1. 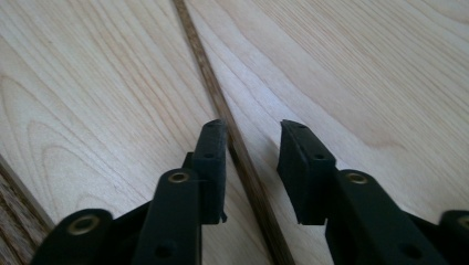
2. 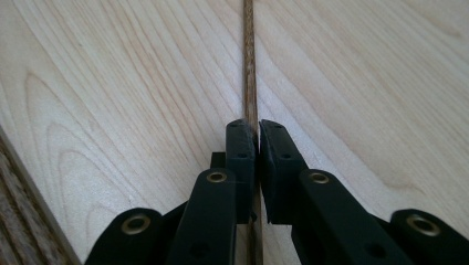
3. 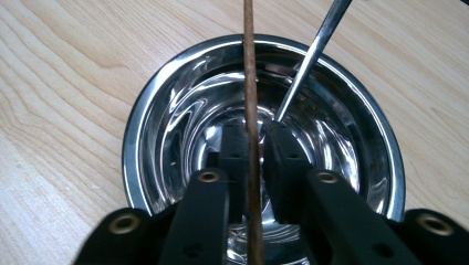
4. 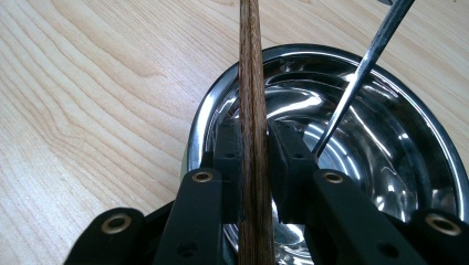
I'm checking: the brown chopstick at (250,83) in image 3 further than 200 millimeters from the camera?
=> no
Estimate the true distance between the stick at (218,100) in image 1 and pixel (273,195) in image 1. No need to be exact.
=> 53 millimeters
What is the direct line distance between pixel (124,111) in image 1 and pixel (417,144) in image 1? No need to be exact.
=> 144 millimeters
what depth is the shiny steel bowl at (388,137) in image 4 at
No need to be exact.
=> 143 millimeters
